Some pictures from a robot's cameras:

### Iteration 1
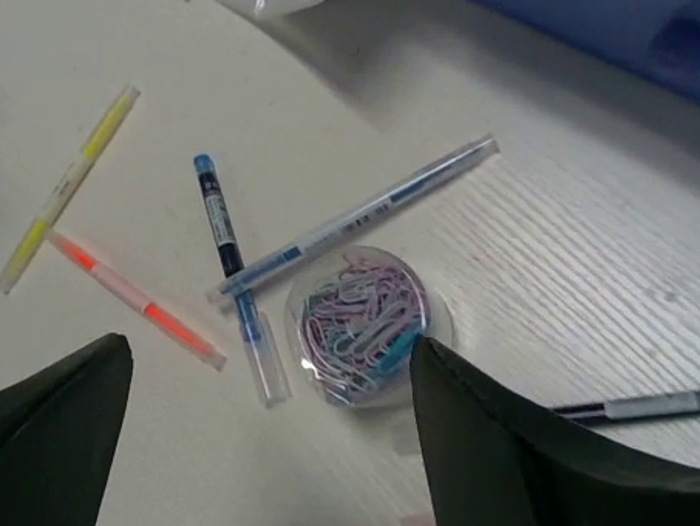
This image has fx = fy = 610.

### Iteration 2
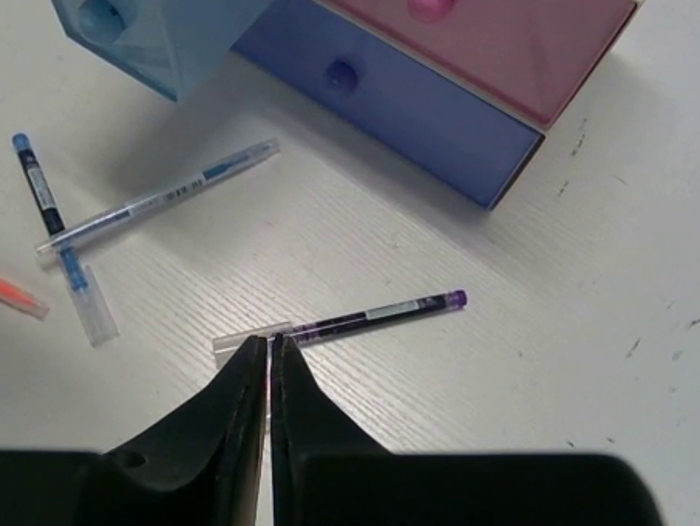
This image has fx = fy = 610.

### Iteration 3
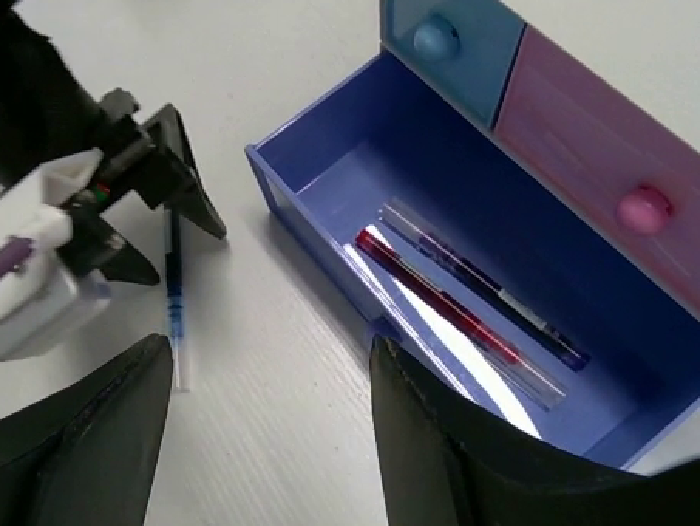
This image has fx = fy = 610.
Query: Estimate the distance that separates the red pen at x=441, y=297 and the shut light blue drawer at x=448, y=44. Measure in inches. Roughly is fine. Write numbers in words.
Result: Six inches.
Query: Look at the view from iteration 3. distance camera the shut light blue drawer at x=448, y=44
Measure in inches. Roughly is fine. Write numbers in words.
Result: Eleven inches.
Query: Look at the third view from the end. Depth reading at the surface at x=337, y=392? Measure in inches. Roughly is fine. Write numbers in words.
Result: Nine inches.
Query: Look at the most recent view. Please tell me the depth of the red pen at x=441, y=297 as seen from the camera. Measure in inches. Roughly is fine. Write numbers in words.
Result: Fourteen inches.
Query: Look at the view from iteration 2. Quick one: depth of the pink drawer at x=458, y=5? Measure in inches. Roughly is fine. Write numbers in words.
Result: Eleven inches.
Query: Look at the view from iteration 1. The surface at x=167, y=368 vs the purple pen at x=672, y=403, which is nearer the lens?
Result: The purple pen at x=672, y=403.
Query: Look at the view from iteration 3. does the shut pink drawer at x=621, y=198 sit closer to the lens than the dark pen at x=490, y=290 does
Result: Yes.
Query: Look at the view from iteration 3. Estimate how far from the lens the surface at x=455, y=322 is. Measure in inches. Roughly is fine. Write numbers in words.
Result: Fourteen inches.
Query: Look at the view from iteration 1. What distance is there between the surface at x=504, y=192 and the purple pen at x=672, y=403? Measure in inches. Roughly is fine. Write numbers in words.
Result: Four inches.
